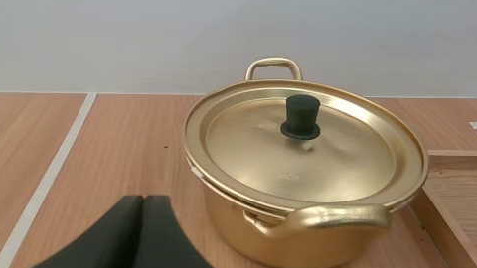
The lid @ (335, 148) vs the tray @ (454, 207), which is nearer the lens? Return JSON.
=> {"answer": "lid"}
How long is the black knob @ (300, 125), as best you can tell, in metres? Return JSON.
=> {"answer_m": 0.032}
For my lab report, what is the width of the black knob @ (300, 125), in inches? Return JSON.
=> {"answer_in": 0.8}
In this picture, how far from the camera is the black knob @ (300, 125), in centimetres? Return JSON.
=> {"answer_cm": 26.9}
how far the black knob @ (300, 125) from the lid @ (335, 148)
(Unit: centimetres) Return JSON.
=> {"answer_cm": 2.8}
